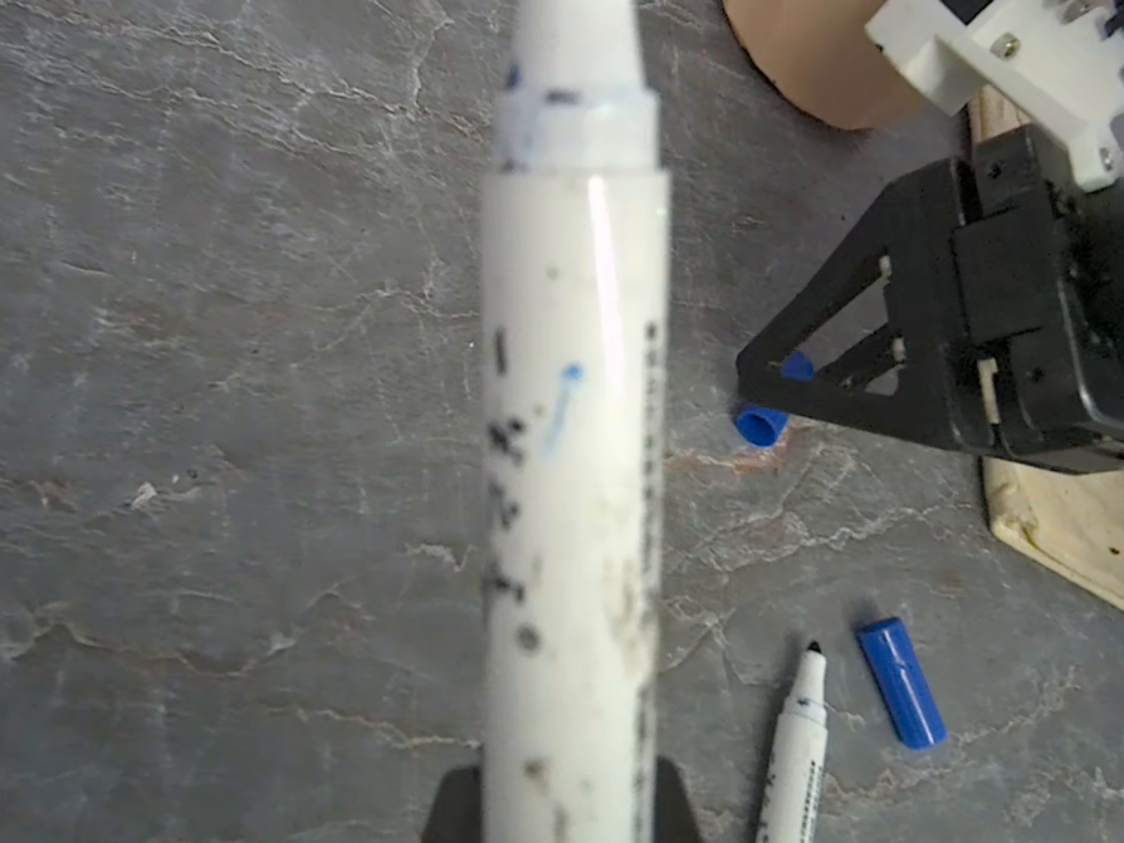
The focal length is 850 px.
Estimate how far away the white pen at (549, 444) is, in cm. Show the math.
True span ≈ 1.2 cm
Opposite edges: (487, 444), (661, 444)
Span in the image = 661 - 487 = 174 px
Depth = focal length * true span / span in the image = 850 * 1.2 / 174 = 5.9 cm
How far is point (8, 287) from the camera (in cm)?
19.4
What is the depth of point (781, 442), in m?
0.28
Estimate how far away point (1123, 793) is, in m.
0.30
